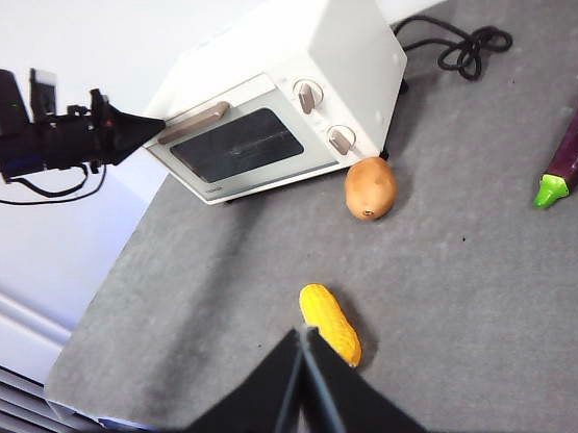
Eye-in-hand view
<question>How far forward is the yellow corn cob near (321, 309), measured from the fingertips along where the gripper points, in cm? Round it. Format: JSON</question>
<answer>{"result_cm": 34}</answer>
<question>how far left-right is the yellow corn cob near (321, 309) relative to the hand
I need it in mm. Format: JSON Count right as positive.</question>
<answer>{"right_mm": 16}</answer>
